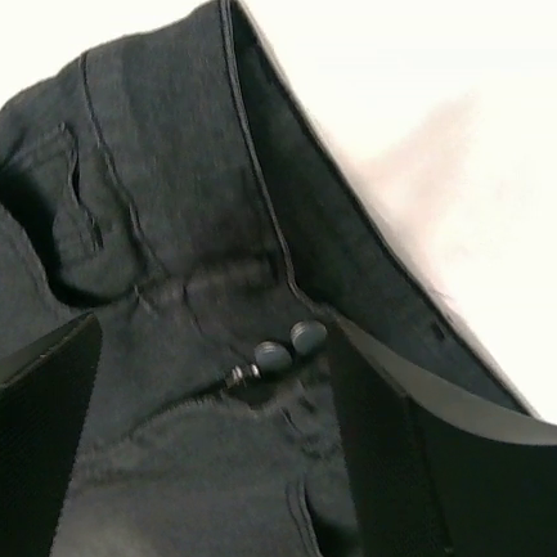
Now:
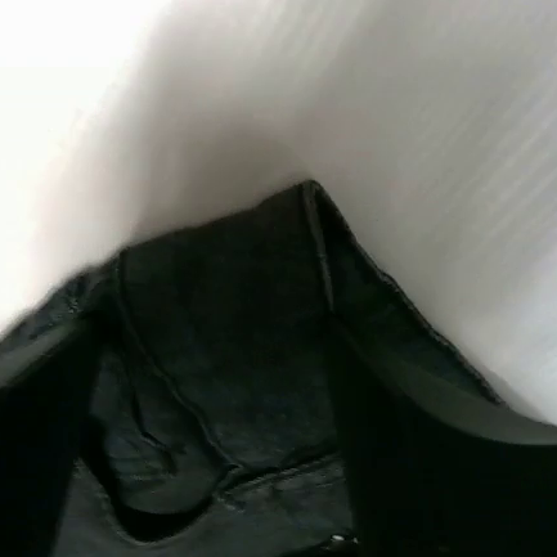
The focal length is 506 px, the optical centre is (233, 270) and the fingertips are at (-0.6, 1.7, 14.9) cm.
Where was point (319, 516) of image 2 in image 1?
[221, 327]
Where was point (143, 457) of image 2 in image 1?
[78, 230]
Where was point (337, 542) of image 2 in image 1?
[237, 378]
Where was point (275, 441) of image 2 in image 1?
[189, 242]
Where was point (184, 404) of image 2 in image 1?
[118, 189]
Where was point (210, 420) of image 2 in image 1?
[138, 209]
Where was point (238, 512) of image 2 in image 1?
[154, 316]
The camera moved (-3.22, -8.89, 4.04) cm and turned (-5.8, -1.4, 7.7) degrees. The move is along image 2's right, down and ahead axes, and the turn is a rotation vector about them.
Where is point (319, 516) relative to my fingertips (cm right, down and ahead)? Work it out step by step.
Match in image 1: (221, 327)
Lens distortion: small
With the camera's turn undone = (221, 327) rotated by (5.8, 1.4, -7.7) degrees = (238, 276)
Shift in y = 276 − 516 = -240 px
Pixels from centre = 276 − 270 = 6 px
Depth = (focal length × move down − pixels from centre × move ahead) ÷ shift = (506 × (-8.89) − 6 × 4.04) ÷ (-240) = (-4498.34 − 24.24) ÷ (-240) = -4522.58 ÷ (-240) = 18.8 cm
Right of the camera = (x − centre x) × depth ÷ focal length = (319 − 233) × 18.8 ÷ 506 = 3.2 cm
Down from the camera = (y − centre y) × depth ÷ focal length = (516 − 270) × 18.8 ÷ 506 = 9.1 cm
Offset = (right, down, depth) − fingertips = (3.2, 9.1, 18.8) − (-0.6, 1.7, 14.9) = (3.8, 7.4, 3.9) cm
Between the fingers? no
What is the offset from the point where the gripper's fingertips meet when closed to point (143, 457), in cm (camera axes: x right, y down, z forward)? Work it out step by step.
Match in image 1: (78, 230)
Lens distortion: small
With the camera's turn undone = (78, 230) rotated by (5.8, 1.4, -7.7) degrees = (82, 199)
Shift in y = 199 − 457 = -258 px
Pixels from centre = 199 − 270 = -71 px
Depth = (focal length × move down − pixels from centre × move ahead) ÷ shift = (506 × (-8.89) − (-71) × 4.04) ÷ (-258) = (-4498.34 − (-286.84)) ÷ (-258) = -4211.5 ÷ (-258) = 16.3 cm
Right of the camera = (x − centre x) × depth ÷ focal length = (143 − 233) × 16.3 ÷ 506 = -2.9 cm
Down from the camera = (y − centre y) × depth ÷ focal length = (457 − 270) × 16.3 ÷ 506 = 6.0 cm
Offset = (right, down, depth) − fingertips = (-2.9, 6.0, 16.3) − (-0.6, 1.7, 14.9) = (-2.3, 4.3, 1.4) cm
Between the fingers? no
